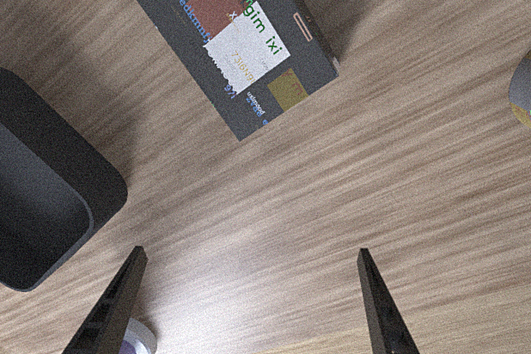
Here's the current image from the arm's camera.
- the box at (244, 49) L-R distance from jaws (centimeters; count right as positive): -1.3
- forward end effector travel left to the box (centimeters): 15.1
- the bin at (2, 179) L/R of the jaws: left
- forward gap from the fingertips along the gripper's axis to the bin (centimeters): 22.4
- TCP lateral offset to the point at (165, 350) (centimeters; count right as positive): -15.1
